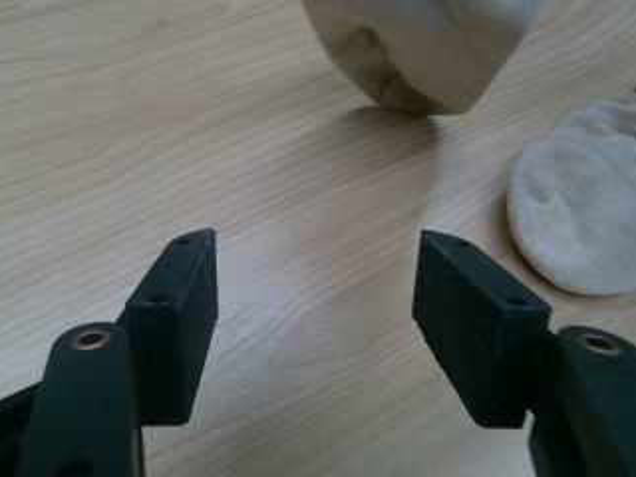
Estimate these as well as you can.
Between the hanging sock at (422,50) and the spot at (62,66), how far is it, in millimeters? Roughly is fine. 190 millimetres.
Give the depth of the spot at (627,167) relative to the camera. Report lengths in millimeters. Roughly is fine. 215 millimetres.
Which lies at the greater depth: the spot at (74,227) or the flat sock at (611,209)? The flat sock at (611,209).
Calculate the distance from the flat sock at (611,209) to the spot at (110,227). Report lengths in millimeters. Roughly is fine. 208 millimetres.
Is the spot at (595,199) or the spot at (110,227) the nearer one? The spot at (110,227).
